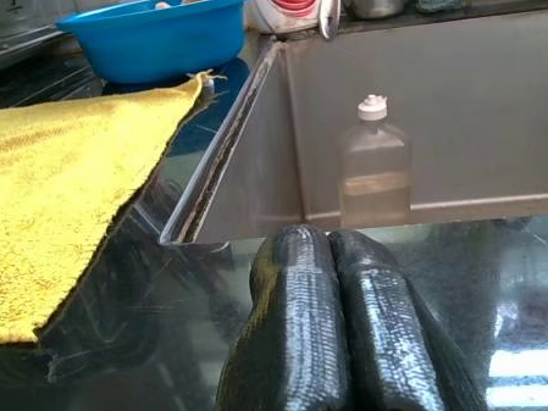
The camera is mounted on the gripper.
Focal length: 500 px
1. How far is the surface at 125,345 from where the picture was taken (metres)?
0.129 m
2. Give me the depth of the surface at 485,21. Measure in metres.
0.485 m
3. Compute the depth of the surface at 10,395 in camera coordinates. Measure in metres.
0.120 m
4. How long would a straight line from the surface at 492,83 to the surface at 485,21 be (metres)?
0.063 m
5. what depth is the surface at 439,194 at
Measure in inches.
22.3 in
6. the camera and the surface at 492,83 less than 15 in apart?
nope
